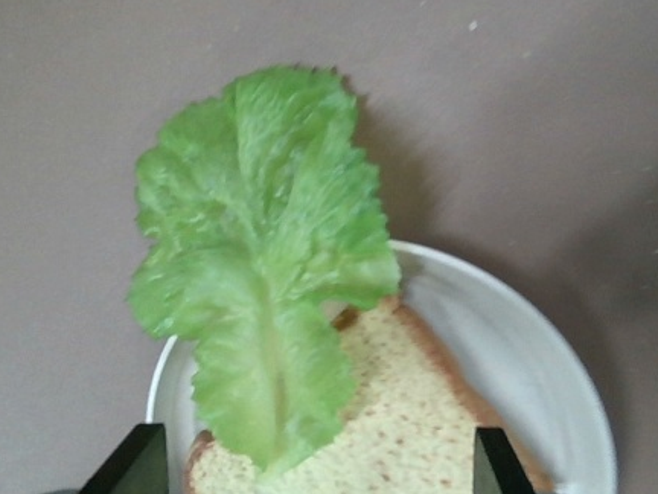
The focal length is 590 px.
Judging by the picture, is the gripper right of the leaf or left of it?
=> Right
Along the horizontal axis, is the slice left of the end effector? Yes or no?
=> No
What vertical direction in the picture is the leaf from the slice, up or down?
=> Up
